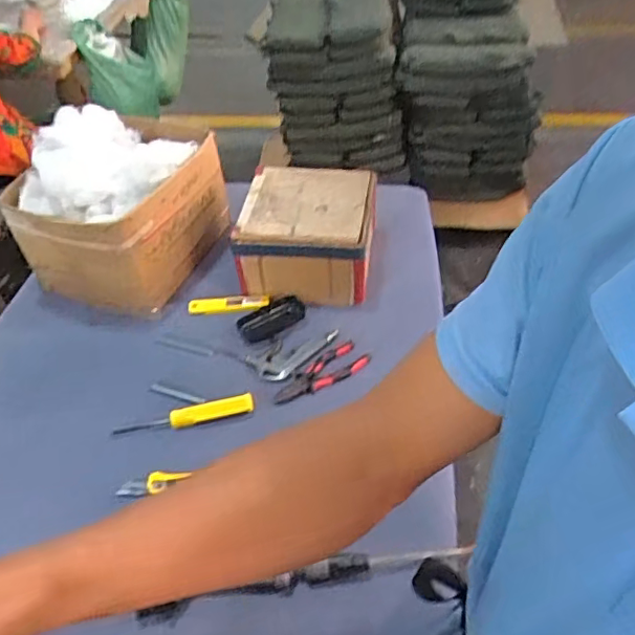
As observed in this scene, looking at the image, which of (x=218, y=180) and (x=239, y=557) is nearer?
(x=239, y=557)

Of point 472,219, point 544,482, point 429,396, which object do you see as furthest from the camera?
point 472,219

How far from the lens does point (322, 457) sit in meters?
0.362

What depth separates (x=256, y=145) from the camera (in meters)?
2.773

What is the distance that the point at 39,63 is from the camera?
1913 millimetres

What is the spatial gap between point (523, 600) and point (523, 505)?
0.060 metres

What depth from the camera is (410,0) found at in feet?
7.041

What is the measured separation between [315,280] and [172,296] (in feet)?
0.894

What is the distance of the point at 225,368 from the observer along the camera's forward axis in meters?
0.904

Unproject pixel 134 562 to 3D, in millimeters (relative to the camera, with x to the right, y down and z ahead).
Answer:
(-91, 122, 292)

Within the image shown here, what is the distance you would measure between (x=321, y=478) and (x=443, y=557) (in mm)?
396

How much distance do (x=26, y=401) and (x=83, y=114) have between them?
48.0cm

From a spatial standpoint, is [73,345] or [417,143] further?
[417,143]

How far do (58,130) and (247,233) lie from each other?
36.3cm

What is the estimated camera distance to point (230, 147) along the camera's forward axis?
2696mm

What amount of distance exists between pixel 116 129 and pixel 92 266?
29.9 centimetres

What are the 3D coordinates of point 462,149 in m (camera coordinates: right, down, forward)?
(0.508, -0.589, 2.061)

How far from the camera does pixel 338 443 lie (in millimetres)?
369

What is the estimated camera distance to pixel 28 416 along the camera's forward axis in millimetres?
807

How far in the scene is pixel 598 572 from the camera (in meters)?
0.271

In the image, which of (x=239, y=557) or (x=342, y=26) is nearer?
(x=239, y=557)

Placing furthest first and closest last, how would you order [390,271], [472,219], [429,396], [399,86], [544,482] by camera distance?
[472,219] → [399,86] → [390,271] → [429,396] → [544,482]

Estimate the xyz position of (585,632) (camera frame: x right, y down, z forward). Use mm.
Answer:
(129, 152, 283)
